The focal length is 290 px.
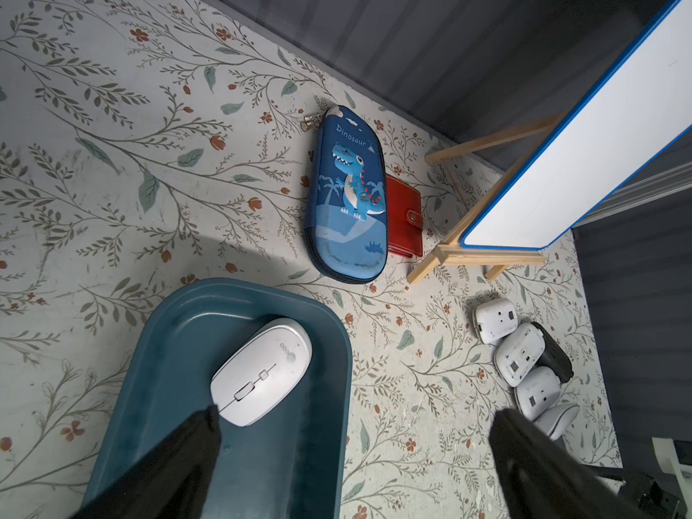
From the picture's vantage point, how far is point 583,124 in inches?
10.15

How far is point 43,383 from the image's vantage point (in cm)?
21.3

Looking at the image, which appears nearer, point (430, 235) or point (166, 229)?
point (166, 229)

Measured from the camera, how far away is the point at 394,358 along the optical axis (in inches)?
14.45

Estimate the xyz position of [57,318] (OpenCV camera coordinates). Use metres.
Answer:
(-0.219, 0.042, 0.225)

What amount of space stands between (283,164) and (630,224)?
845 mm

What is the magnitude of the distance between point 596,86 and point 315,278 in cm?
30.4

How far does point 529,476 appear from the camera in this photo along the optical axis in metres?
0.075

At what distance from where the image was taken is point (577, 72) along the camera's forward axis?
0.453 m

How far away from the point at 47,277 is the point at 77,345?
0.055 metres

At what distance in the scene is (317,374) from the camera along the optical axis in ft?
0.967

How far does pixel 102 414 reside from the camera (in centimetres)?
22.3

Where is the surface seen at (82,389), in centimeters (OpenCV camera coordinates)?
(-19.7, 9.1, 22.2)

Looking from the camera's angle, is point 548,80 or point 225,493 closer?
point 225,493

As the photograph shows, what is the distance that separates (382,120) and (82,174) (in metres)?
0.389

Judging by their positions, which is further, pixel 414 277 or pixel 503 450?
pixel 414 277

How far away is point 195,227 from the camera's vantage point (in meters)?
0.291
